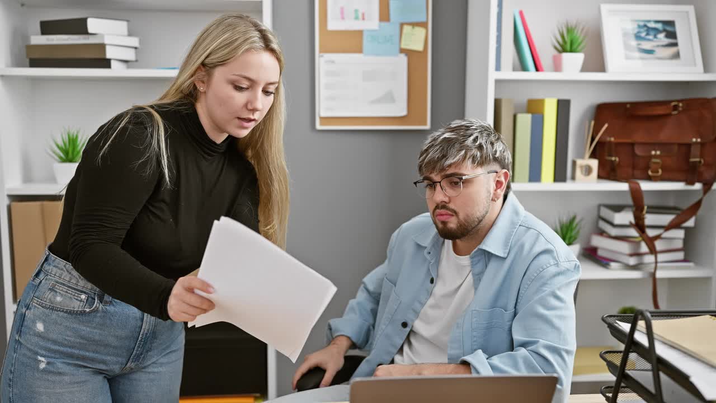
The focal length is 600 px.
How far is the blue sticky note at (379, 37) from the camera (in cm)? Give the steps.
Endpoints: (362, 39), (400, 39)
Actual size ~ 15.6 cm
Size in the image = 400 - 362 = 38 px
Distance from the camera = focal length * actual size / size in the image = 600 * 15.6 / 38 = 246.3 cm
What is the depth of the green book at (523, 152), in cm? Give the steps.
Endpoints: (523, 113), (520, 182)
Actual size ~ 27.3 cm
Size in the image = sqrt((523 - 520)**2 + (182 - 113)**2) = 69 px
Distance from the camera = focal length * actual size / size in the image = 600 * 27.3 / 69 = 237.4 cm
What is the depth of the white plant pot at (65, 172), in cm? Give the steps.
Endpoints: (53, 165), (77, 165)
Actual size ~ 9.6 cm
Size in the image = 77 - 53 = 24 px
Distance from the camera = focal length * actual size / size in the image = 600 * 9.6 / 24 = 240.0 cm
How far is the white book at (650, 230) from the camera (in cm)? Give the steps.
Endpoints: (597, 226), (684, 236)
Actual size ~ 36.5 cm
Size in the image = sqrt((684 - 597)**2 + (236 - 226)**2) = 88 px
Distance from the camera = focal length * actual size / size in the image = 600 * 36.5 / 88 = 248.9 cm
